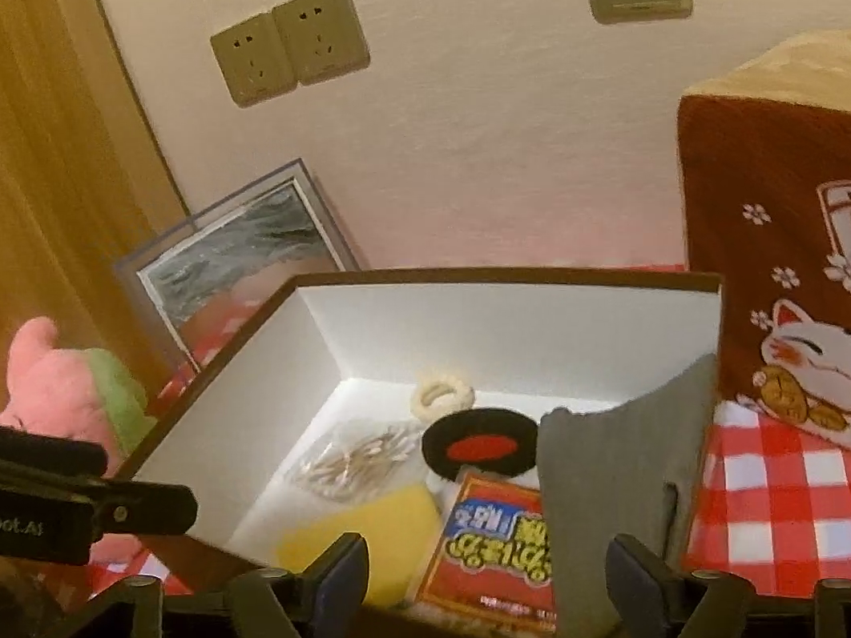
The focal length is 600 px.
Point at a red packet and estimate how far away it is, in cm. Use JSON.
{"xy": [502, 545], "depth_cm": 34.3}
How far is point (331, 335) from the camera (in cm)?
50.5
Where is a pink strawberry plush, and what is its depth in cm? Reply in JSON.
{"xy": [76, 385], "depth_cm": 41.5}
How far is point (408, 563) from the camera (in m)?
0.342
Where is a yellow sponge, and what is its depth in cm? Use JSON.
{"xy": [405, 527], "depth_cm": 36.2}
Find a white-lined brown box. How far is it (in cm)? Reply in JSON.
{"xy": [248, 400], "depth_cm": 44.0}
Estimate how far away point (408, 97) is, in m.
0.512
